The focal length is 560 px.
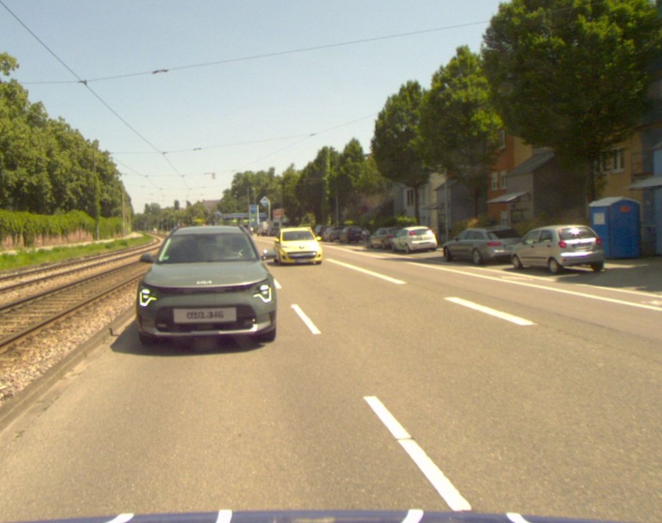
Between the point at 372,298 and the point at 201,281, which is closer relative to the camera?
the point at 201,281

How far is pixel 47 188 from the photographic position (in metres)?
48.9

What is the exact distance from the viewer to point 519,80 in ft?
83.3

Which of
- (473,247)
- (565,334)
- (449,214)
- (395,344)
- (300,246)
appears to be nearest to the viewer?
(395,344)

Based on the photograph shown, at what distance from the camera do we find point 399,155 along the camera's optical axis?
149 ft

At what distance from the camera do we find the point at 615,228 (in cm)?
2253

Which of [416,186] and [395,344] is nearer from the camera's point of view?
[395,344]

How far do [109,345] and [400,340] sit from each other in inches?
163

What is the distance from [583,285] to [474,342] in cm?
1058

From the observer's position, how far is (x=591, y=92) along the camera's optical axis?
77.2 ft

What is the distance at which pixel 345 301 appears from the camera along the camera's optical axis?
12.1 meters

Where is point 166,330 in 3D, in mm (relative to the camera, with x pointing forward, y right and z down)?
(6447, -1975, 815)

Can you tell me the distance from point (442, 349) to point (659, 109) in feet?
77.0

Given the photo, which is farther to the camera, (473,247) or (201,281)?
(473,247)

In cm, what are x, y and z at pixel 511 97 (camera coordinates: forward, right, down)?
(2549, 733, -703)

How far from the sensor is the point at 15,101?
4254 cm

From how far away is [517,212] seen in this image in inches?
1324

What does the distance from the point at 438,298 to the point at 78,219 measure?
53.0 meters

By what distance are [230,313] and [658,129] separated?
25.1m

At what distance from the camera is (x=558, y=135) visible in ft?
82.2

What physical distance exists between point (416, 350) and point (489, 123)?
30.1 m

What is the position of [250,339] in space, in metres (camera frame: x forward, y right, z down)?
(6.85, -1.05, 0.95)

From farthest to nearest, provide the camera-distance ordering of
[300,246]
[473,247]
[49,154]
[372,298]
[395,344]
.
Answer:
[49,154] → [473,247] → [300,246] → [372,298] → [395,344]
